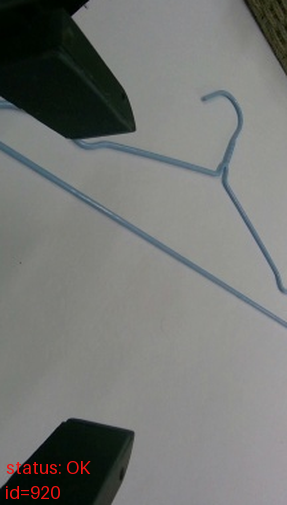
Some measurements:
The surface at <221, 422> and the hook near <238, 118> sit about 31.5 centimetres from each other.
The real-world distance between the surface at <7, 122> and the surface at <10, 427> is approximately 19.2 centimetres.
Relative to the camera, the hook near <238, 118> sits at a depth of 32.3 centimetres.
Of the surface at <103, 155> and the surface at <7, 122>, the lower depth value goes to the surface at <7, 122>.
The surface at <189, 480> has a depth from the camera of 24.2 centimetres.
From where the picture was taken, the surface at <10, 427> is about 17.2 centimetres away.
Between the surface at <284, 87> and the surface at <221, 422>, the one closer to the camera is the surface at <221, 422>.
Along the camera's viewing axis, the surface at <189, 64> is 28.7 centimetres out.
